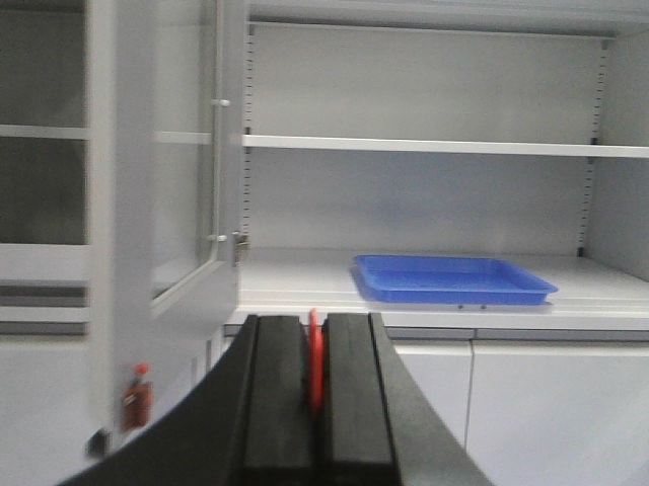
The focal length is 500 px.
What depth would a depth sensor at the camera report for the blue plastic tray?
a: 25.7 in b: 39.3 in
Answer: b
